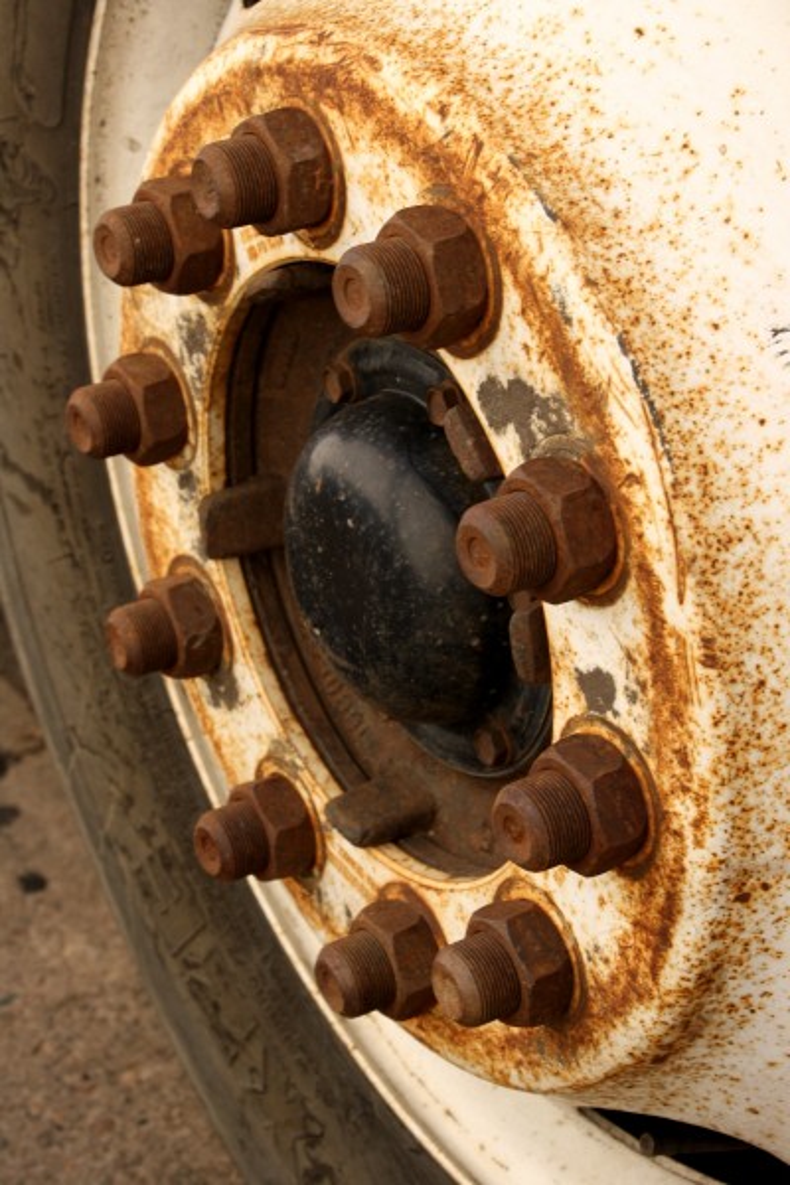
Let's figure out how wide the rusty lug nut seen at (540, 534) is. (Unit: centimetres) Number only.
3.7
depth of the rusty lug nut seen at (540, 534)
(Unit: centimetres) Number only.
73.6
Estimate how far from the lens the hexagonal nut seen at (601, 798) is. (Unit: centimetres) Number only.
75.4
